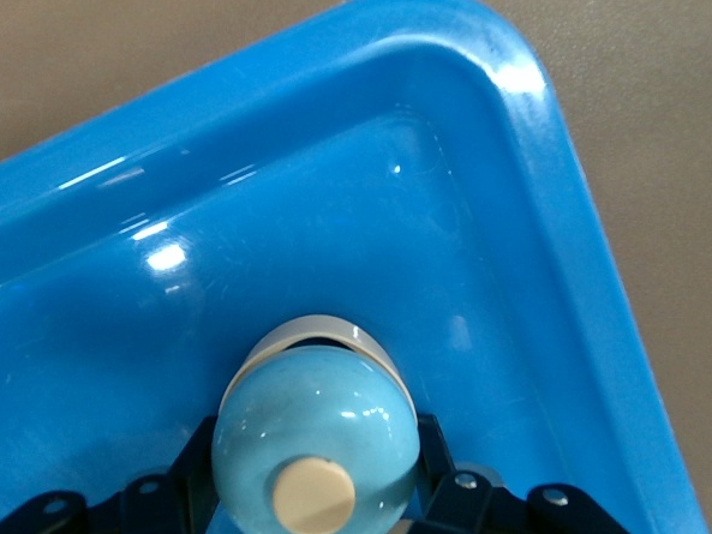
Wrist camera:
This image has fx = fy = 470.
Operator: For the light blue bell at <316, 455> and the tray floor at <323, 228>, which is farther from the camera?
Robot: The tray floor, by depth.
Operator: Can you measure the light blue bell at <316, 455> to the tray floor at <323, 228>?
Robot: Roughly 6.8 cm in a straight line.
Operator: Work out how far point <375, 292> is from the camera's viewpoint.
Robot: I'd estimate 15.0 cm.
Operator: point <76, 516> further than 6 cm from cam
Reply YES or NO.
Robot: YES
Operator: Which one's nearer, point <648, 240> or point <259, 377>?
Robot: That's point <259, 377>.
